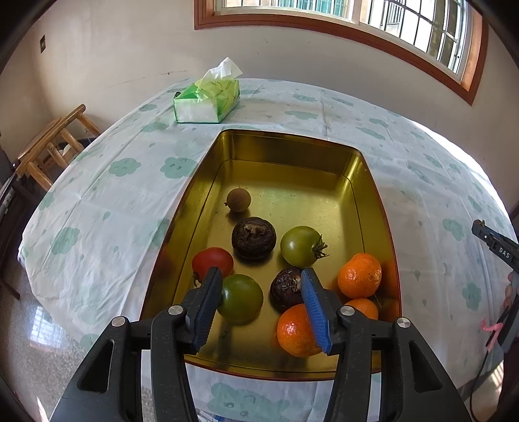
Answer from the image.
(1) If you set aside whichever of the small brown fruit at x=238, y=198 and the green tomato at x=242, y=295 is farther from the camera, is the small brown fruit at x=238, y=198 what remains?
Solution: no
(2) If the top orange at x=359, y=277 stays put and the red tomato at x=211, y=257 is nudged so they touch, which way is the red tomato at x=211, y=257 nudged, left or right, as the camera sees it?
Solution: right
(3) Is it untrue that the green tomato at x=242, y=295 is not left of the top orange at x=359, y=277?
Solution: yes
